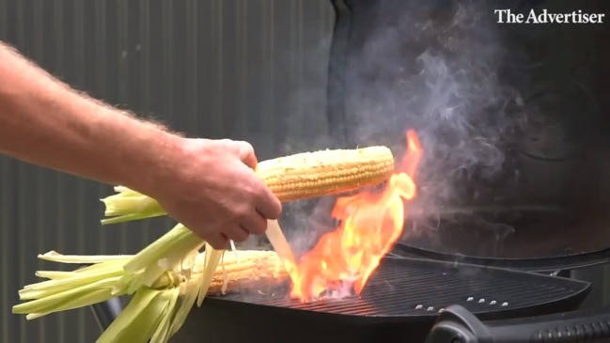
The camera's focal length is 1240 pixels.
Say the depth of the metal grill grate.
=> 1.30 meters, roughly.
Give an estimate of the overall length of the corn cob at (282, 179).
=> That's around 0.29 meters.
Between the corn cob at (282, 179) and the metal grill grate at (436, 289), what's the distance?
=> Looks like 0.22 meters.
